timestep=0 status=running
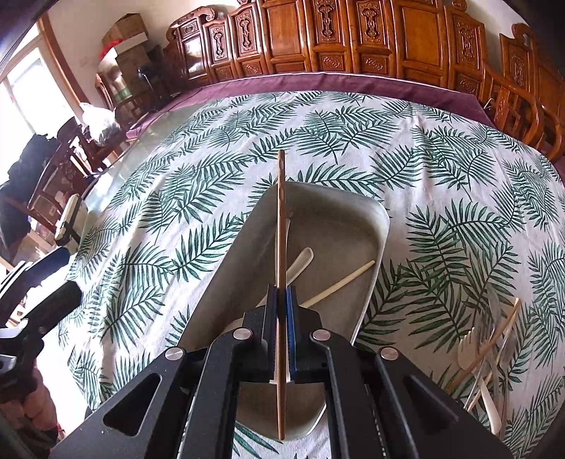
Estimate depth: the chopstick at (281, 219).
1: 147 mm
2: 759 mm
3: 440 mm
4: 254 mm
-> 1
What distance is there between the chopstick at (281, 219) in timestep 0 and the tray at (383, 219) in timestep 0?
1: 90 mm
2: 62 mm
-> 1
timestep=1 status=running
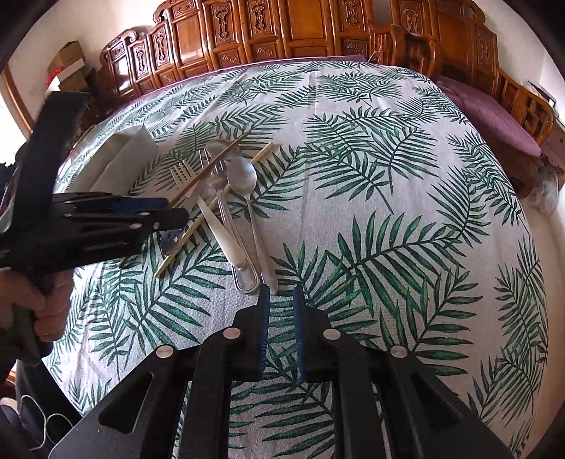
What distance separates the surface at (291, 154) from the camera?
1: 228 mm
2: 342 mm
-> 1
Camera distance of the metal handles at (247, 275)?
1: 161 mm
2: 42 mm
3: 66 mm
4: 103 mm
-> 1
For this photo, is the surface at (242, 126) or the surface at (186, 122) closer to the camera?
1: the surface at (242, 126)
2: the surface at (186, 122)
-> 1
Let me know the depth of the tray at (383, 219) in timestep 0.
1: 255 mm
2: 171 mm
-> 2
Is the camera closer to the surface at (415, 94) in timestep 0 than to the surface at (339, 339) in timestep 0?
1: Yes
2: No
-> 2
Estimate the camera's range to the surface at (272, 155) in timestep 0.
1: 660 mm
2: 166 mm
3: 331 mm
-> 3
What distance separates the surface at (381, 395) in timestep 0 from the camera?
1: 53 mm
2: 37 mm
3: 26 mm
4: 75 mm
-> 1
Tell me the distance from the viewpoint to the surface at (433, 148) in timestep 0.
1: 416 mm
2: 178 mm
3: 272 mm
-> 3
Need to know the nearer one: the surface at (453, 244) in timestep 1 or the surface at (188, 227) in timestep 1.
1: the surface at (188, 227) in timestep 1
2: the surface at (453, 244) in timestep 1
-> 2
